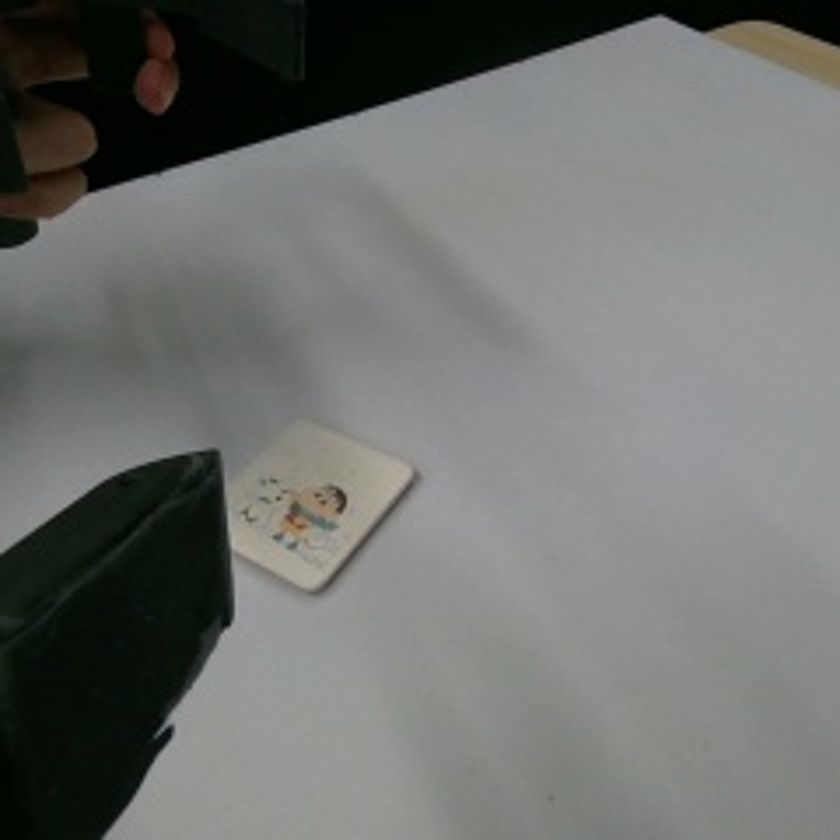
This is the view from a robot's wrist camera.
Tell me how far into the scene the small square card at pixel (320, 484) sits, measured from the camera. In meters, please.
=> Estimated at 0.273 meters.
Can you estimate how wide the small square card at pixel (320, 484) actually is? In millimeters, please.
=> That'd be about 57 millimeters.
